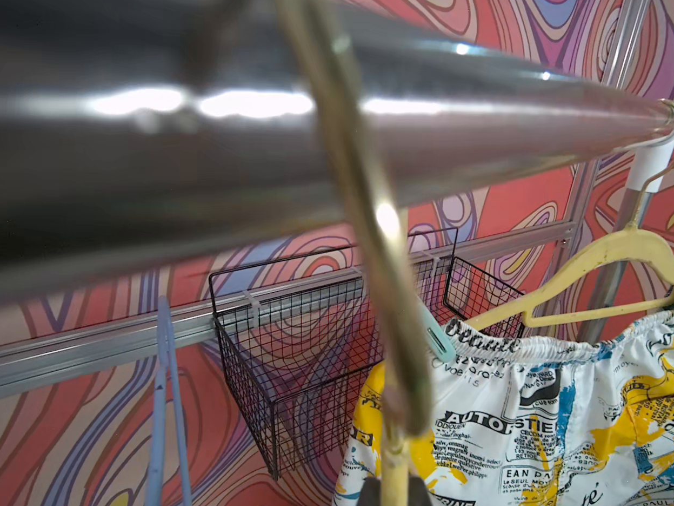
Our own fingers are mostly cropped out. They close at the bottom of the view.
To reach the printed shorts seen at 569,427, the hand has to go right.
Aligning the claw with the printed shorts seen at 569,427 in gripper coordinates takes 6.3 inches right and 6.2 inches down.
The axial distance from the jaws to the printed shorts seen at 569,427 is 7.0 inches.
